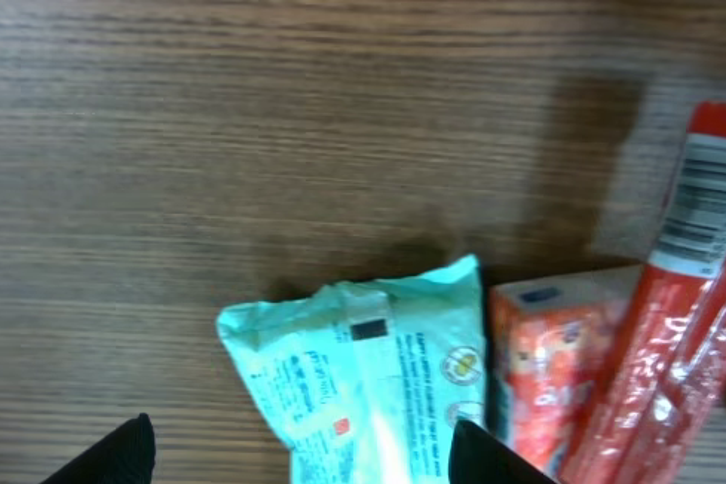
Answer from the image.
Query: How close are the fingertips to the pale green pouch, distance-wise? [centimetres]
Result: 5.0 centimetres.
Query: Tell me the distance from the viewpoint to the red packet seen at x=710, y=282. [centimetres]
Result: 11.0 centimetres.
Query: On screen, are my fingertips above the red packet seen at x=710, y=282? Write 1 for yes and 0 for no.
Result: 0.
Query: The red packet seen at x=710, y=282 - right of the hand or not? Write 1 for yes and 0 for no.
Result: 1
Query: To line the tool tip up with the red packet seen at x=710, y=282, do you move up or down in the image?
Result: Up.
